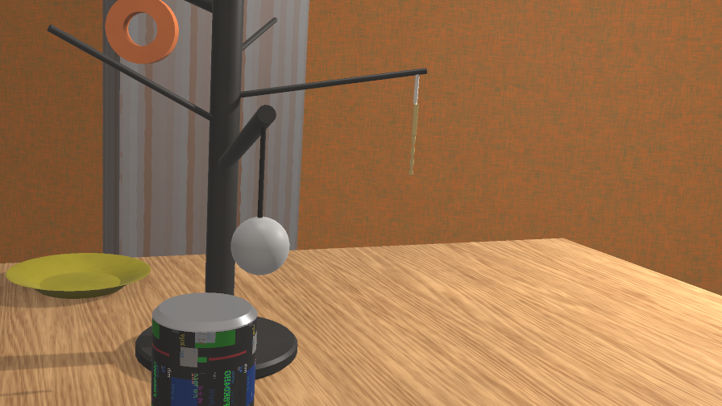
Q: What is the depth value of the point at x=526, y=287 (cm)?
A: 100.1cm.
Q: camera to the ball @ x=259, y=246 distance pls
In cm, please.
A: 52.8cm.
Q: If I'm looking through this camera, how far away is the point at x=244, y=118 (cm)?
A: 198.5cm.
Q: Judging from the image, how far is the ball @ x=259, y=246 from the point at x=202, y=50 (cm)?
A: 148.0cm.
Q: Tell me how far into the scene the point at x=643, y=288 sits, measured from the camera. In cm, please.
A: 103.0cm.
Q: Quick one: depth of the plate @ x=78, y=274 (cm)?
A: 91.6cm.
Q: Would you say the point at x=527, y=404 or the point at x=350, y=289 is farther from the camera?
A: The point at x=350, y=289.
